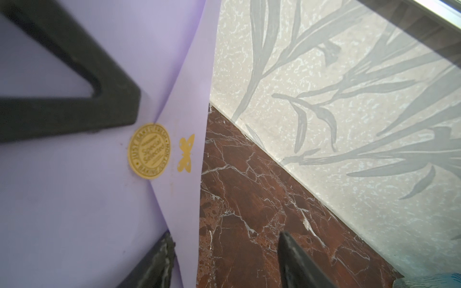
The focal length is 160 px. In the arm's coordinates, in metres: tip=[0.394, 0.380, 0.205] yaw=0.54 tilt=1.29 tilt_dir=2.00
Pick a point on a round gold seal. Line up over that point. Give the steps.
Round gold seal: at (149, 151)
Where the gripper would land: (172, 286)
Offset right in the image ≈ -0.052 m
Offset up in the image ≈ 0.020 m
Image right, in the arm's axes = (cos(yaw), sin(yaw)) = (cos(0.54), sin(0.54)) = (0.858, 0.514)
Image up, in the arm's axes = (-sin(yaw), cos(yaw)) = (-0.514, 0.858)
Move = offset right × image right + offset up × image up = -0.052 × (0.858, 0.514) + 0.020 × (-0.514, 0.858) = (-0.055, -0.010) m
New position = tip + move = (0.394, 0.380) + (-0.055, -0.010) = (0.339, 0.370) m
Length of the move = √((-0.055)² + (-0.010)²) = 0.056 m
Lined up already (within 0.02 m)? 0.056 ≥ 0.02, so no
